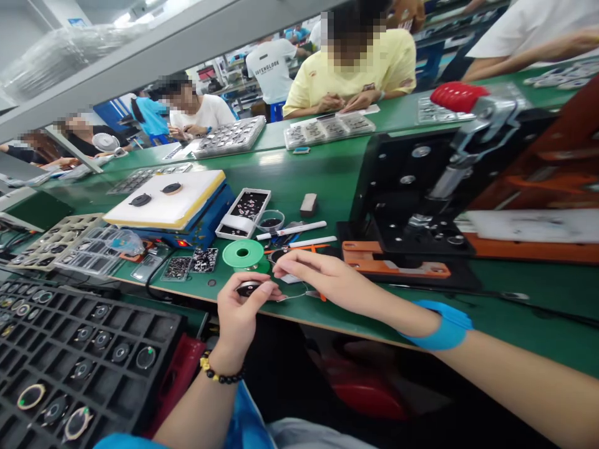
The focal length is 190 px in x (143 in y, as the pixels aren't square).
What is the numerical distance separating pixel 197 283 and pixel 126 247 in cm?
21.9

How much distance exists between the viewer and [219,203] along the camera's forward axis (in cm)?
42.9

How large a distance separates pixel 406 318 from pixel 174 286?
1.183 feet

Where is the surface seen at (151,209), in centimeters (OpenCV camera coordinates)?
(-29.2, -4.3, 32.3)

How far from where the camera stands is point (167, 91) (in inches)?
29.16

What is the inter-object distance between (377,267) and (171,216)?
0.352 metres

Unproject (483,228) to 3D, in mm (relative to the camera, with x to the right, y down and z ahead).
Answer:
(251, 7, 398)

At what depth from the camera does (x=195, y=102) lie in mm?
897

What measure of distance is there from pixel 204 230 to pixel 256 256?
0.145 metres

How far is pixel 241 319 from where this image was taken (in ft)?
0.774

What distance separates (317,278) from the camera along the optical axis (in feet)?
0.806

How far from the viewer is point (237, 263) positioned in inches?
12.22

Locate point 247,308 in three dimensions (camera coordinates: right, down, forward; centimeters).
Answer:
(-6.4, 14.3, 24.1)

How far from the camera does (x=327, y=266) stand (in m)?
0.259

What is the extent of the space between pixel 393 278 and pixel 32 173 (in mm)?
1577

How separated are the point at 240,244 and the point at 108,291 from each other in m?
0.690

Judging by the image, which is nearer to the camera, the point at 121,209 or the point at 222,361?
the point at 222,361

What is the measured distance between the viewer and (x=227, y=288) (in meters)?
0.265

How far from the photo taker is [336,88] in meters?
0.894
